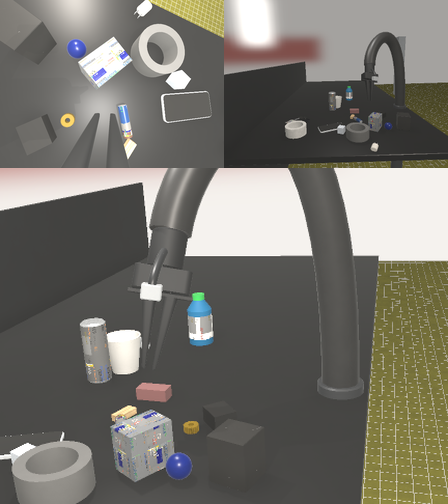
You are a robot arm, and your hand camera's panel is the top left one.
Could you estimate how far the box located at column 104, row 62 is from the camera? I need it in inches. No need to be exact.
7 inches

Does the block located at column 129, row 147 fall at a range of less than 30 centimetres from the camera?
Yes

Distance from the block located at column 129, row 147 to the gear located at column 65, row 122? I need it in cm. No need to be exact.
15 centimetres

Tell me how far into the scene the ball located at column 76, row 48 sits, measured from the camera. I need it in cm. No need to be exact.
21 centimetres

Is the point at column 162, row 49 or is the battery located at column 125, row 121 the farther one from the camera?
The point at column 162, row 49

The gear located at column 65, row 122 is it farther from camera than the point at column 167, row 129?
No

